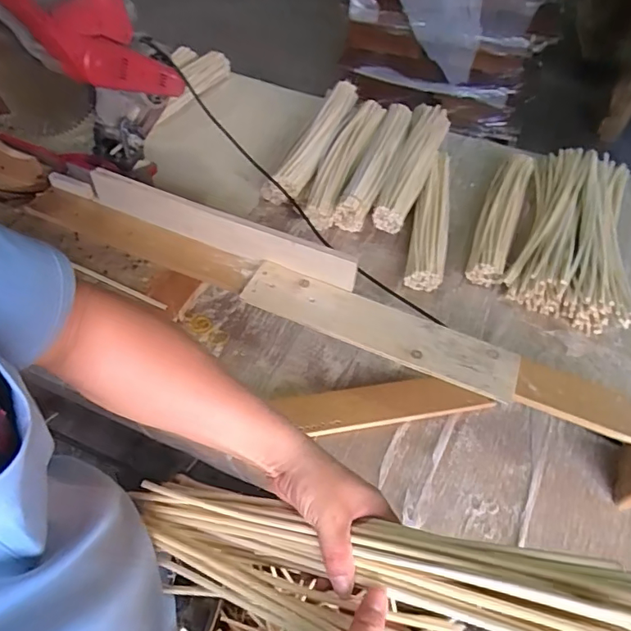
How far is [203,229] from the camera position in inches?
28.21

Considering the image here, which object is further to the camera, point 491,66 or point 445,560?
point 491,66

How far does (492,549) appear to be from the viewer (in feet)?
1.24

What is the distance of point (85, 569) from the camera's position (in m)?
0.32

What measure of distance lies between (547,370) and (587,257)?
13.66 inches

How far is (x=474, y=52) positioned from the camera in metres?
2.12

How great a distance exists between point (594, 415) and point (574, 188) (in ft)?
1.97

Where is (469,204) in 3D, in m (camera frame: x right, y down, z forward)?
(0.333, -0.239, 1.063)

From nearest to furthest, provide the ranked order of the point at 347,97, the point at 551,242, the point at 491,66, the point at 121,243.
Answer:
1. the point at 121,243
2. the point at 551,242
3. the point at 347,97
4. the point at 491,66

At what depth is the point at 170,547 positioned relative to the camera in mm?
456

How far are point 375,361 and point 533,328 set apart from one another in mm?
277

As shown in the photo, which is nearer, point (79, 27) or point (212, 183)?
point (79, 27)

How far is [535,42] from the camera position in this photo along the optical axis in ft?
6.63

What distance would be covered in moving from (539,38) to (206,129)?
5.479ft

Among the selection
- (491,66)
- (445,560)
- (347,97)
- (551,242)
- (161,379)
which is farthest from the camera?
(491,66)

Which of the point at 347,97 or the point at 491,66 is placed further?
the point at 491,66

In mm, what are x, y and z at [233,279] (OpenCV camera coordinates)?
(-114, -51, 688)

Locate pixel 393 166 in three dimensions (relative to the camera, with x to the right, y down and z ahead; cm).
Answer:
(15.4, -29.3, 97.3)

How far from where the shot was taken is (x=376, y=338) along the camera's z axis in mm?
632

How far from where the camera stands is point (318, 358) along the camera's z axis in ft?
2.53

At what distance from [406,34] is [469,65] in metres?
0.31

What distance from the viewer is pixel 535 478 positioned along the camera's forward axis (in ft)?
2.18

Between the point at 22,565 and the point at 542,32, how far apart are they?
7.809 ft
